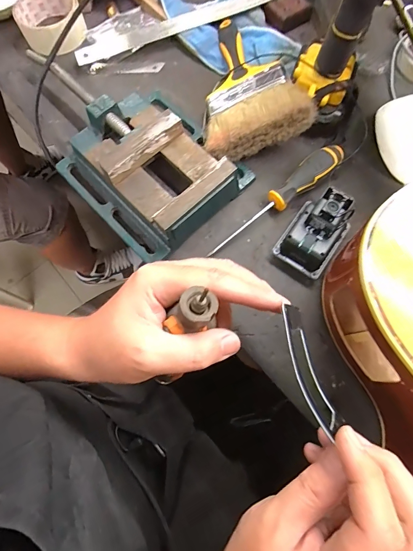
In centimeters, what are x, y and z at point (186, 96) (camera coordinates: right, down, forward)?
(-2.7, -23.8, 43.2)

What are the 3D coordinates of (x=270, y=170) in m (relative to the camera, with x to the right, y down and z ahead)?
(0.077, -0.126, 0.391)

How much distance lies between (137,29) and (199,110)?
0.157 metres

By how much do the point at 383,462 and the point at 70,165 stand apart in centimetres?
41.6

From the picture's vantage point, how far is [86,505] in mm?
239

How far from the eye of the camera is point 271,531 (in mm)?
197

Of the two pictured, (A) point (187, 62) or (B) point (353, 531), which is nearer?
(B) point (353, 531)

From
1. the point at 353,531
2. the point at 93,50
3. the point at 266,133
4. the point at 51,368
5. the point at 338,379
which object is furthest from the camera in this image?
the point at 93,50

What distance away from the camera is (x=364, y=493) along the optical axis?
0.555ft

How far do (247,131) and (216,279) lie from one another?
0.206 meters

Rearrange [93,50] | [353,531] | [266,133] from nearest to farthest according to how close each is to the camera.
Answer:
[353,531]
[266,133]
[93,50]

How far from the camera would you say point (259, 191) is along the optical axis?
39.0 cm

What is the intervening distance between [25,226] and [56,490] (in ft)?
1.975

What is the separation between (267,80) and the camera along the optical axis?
37.4cm

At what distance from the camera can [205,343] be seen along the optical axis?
0.222 metres

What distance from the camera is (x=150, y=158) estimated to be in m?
0.373

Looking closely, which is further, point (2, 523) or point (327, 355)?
point (327, 355)

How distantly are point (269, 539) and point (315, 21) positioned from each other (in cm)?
59.9

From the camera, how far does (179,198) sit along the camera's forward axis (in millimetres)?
328

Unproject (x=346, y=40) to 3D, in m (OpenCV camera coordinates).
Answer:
(0.140, -0.235, 0.325)

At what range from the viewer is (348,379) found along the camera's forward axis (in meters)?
0.320

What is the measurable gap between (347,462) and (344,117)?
1.220ft

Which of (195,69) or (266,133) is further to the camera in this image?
(195,69)
